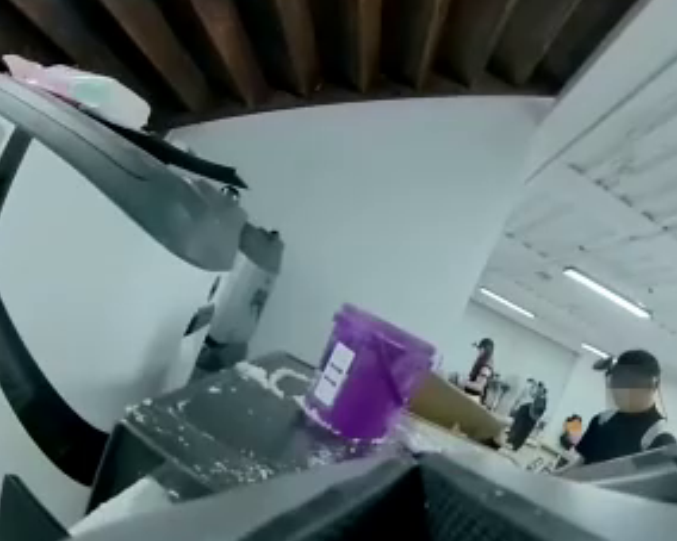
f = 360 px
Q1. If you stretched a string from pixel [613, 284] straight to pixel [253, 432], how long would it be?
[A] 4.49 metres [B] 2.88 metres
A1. A

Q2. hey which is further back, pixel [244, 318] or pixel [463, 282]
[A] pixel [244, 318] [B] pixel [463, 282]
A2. B

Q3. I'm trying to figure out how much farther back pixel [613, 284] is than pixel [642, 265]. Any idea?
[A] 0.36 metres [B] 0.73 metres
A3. B

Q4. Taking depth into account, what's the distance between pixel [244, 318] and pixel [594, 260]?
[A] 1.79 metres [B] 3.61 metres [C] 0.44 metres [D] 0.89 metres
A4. B

